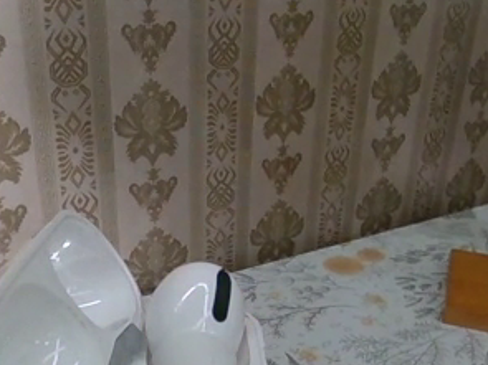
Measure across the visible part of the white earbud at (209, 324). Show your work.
Physical size ≈ 1.4 cm
Opposite edges: (146, 324), (244, 324)
Size in the image = 244 − 146 = 98 px
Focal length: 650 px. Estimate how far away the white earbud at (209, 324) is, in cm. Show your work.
Distance = focal length × physical size / size in the image = 650 × 1.4 / 98 = 9.3 cm
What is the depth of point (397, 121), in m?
0.695
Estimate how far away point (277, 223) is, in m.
0.678
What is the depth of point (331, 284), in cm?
63.3
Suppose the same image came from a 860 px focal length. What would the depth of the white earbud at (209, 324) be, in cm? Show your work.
Distance = focal length × physical size / size in the image = 860 × 1.4 / 98 = 12.3 cm
